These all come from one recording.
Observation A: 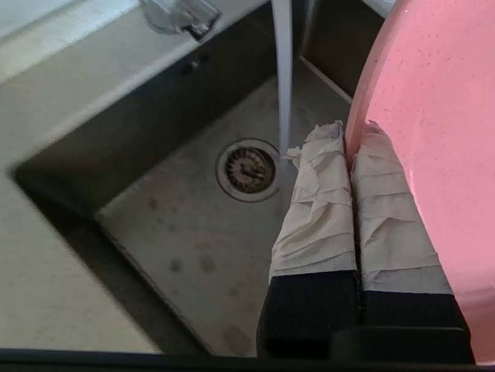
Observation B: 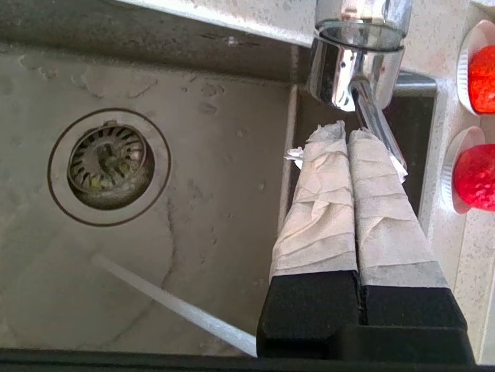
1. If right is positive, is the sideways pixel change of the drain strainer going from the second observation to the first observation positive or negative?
positive
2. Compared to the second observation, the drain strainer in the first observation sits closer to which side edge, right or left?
right
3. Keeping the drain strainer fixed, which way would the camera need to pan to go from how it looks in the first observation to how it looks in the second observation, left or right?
right
